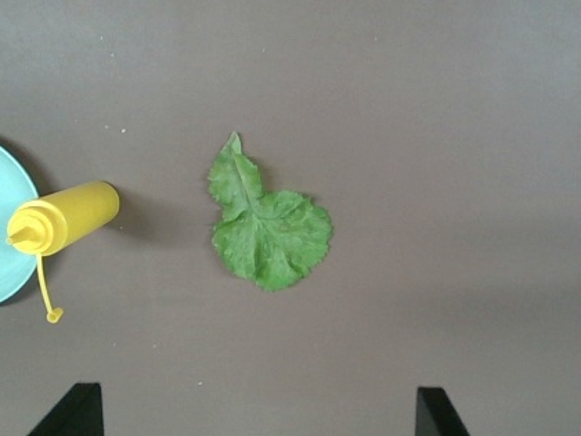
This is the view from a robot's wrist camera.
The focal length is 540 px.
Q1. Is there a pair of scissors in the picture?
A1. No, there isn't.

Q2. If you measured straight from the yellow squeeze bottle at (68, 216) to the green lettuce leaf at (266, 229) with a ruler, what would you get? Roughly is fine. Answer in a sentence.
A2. Measured point to point, the yellow squeeze bottle at (68, 216) and the green lettuce leaf at (266, 229) are 200 mm apart.

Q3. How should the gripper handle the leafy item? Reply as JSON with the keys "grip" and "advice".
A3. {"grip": "gentle", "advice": "Pinch it lightly and lift slowly so it does not tear or bruise."}

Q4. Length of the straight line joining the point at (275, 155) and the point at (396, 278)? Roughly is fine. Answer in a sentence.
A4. The real-world distance between the point at (275, 155) and the point at (396, 278) is approximately 187 mm.

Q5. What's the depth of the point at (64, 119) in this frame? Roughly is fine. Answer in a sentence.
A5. The camera sees the point at (64, 119) at a depth of 561 mm.

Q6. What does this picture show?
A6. A green leaf lies on a plain grey-brown surface, with a yellow squeeze bottle and part of a light blue round dish at the left and the dark tips of a gripper at the bottom edge.

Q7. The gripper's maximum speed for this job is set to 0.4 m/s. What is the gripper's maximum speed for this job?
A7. The maximum speed is 0.4 m/s.

